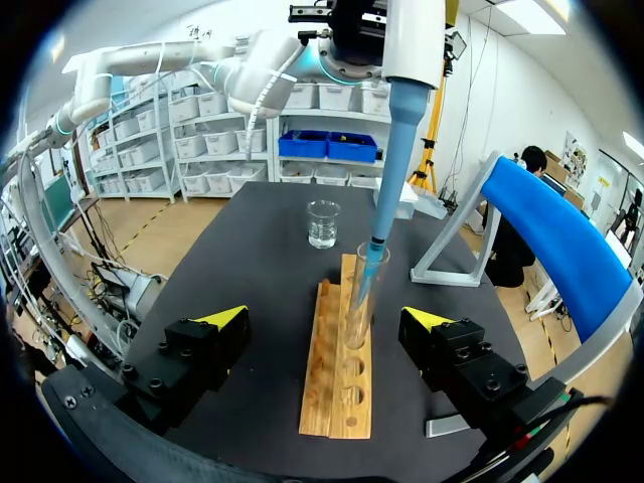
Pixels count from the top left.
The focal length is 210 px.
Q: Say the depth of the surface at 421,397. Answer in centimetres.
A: Around 19.9 centimetres.
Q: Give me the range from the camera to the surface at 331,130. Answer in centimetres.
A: The surface at 331,130 sits about 212.7 centimetres away.
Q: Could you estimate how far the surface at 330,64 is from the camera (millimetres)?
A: Close to 199 millimetres.
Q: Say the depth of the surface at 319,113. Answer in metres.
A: I'd estimate 1.554 metres.
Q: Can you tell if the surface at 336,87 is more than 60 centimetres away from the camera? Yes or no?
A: Yes
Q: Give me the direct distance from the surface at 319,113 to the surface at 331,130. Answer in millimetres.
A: 599 millimetres
